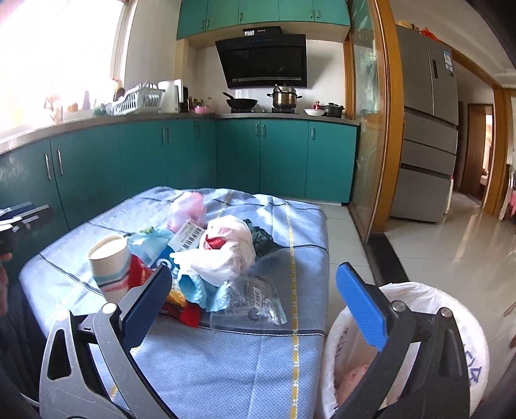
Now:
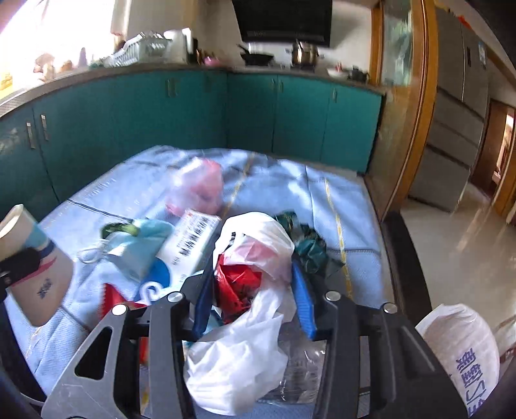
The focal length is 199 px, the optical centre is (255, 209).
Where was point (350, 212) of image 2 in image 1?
[303, 224]
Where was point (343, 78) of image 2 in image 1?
[320, 115]
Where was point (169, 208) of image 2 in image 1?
[170, 227]
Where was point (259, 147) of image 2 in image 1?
[246, 187]
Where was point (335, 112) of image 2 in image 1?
[315, 149]
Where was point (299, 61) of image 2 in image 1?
[279, 104]
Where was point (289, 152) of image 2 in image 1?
[275, 192]
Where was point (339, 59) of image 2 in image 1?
[316, 97]
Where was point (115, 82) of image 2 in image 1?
[119, 128]
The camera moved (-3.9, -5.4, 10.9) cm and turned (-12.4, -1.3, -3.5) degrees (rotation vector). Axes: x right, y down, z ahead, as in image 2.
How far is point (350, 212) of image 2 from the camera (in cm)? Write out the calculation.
Match in image 1: (303, 224)
Lens distortion: too large to triangulate
Estimated depth ≈ 28.2 cm
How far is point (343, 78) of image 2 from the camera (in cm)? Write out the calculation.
Match in image 1: (320, 115)
Lens distortion: too large to triangulate
Estimated depth ≈ 119.5 cm
